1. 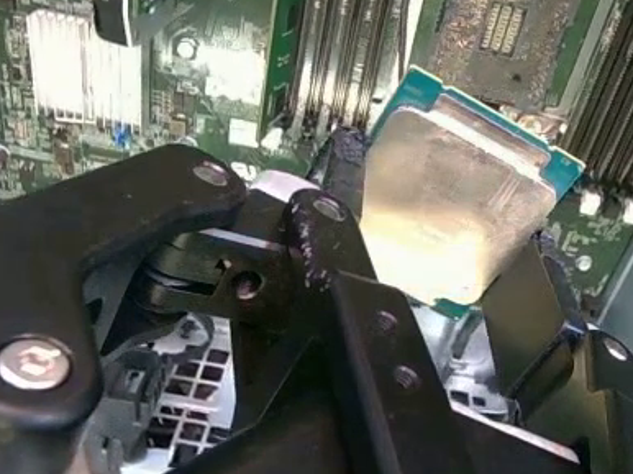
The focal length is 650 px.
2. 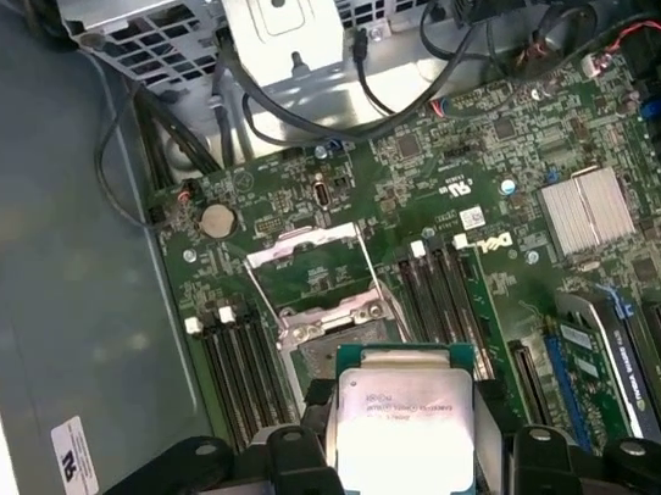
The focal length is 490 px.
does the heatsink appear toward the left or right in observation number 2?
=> Right
